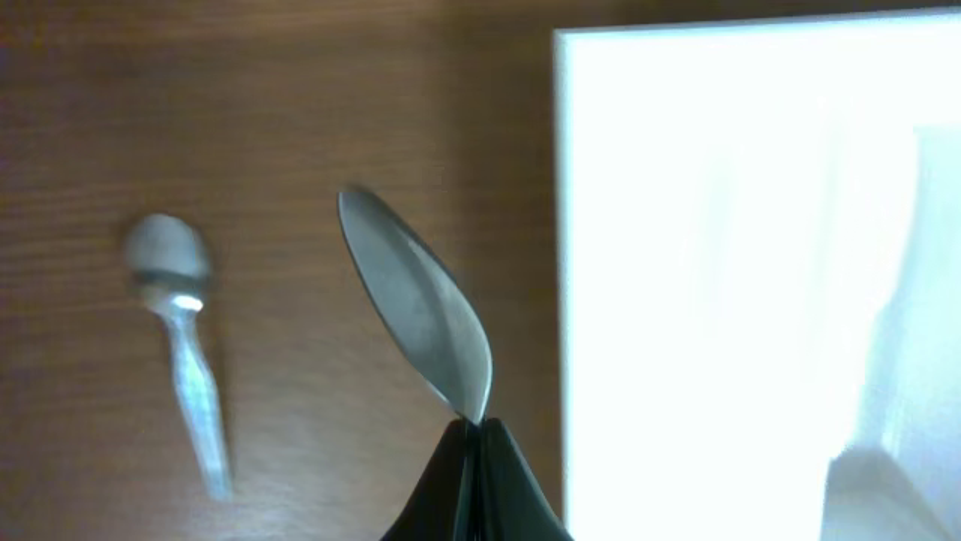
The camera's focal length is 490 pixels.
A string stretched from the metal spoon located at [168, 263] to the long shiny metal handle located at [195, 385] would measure 0.06 m.
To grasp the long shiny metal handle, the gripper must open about 0.02 m.
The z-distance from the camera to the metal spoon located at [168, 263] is 0.20 m.
